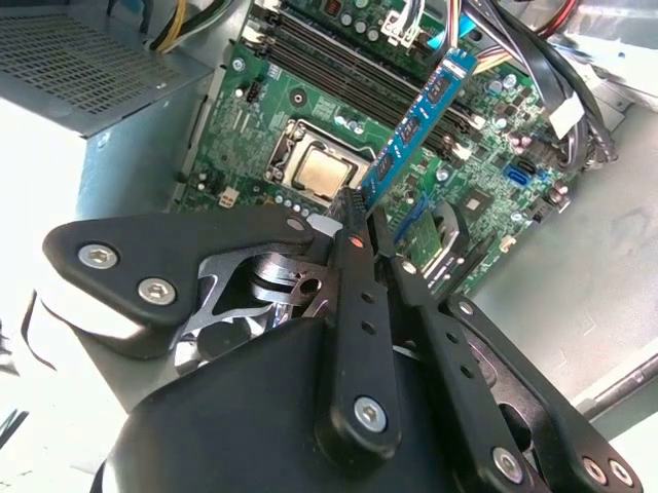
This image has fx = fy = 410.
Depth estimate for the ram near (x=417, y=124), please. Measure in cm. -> Approximately 15.1cm
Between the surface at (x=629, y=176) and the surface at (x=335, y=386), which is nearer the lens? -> The surface at (x=335, y=386)
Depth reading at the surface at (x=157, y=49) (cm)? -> Approximately 25.1cm
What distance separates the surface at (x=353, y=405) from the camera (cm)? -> Approximately 6.5cm
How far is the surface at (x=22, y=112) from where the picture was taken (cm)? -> Approximately 14.4cm
